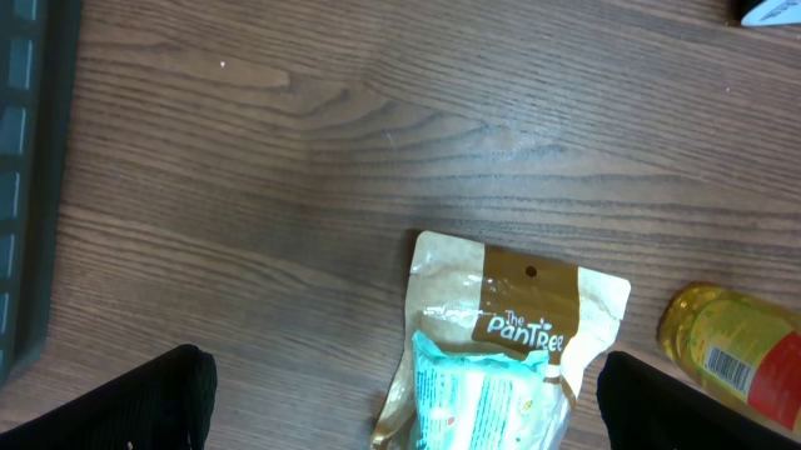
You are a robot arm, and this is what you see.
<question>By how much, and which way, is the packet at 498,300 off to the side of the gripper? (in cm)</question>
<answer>5.9 right</answer>
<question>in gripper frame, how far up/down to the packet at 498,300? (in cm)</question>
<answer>7.5 down</answer>
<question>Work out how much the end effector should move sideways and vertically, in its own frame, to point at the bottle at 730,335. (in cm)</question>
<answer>18.7 right, 8.4 down</answer>
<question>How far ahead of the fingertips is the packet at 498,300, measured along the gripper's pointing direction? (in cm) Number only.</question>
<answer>12.9</answer>
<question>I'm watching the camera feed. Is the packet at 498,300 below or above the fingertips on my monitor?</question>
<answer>above</answer>
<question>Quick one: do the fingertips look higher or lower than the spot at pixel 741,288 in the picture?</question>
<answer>lower</answer>
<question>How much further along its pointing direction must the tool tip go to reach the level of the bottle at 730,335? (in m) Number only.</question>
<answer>0.107</answer>
